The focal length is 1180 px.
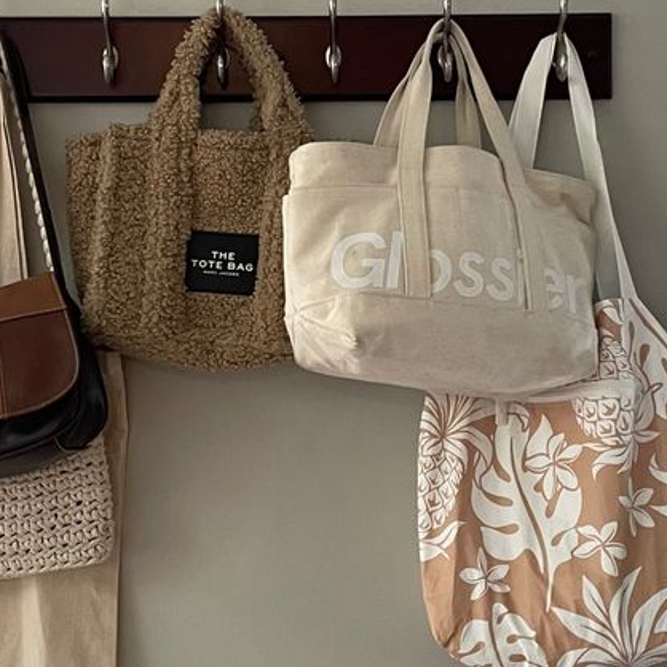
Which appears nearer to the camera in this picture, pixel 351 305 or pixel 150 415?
pixel 351 305

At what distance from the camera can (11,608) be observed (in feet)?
3.95

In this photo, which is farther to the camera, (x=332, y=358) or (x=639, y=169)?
(x=639, y=169)

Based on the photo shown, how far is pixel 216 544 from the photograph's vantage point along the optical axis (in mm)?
1243

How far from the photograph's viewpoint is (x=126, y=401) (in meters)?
1.23

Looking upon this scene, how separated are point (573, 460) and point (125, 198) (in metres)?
0.51

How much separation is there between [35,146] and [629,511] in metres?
0.70

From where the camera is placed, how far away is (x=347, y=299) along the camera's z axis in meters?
1.05

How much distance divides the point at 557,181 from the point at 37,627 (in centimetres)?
69

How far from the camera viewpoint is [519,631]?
1.17m

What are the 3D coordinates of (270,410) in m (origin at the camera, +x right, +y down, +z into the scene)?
(-0.07, 0.08, 1.25)

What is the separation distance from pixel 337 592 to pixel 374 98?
52cm

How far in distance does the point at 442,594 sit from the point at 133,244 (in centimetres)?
46

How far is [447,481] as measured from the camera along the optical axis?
1.20 meters

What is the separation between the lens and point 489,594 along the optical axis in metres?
1.18

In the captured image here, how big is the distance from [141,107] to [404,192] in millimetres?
313

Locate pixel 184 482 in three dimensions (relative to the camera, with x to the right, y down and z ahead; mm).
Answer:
(-158, 158, 1240)

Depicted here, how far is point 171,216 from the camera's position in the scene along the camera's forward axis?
1.15 m

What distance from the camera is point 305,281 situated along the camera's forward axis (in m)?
1.08

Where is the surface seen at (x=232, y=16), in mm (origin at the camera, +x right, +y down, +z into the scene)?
(-103, -322, 1190)
